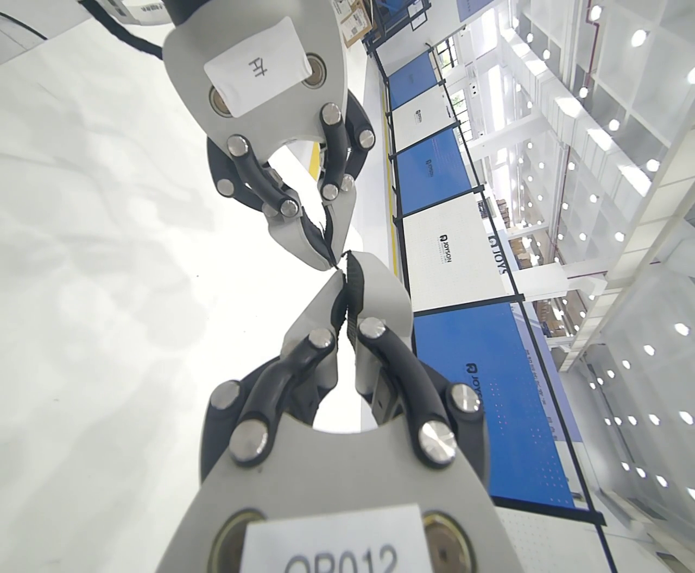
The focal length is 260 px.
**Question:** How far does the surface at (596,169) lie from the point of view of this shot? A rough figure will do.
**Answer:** approximately 419 cm

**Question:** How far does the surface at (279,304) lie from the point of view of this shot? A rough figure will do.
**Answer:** approximately 38 cm

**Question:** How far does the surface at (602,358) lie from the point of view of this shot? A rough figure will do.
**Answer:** approximately 616 cm

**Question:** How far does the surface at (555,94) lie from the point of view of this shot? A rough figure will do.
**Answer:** approximately 457 cm

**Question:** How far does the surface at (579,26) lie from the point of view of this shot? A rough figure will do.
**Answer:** approximately 418 cm

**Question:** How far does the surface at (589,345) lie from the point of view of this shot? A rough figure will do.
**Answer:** approximately 620 cm

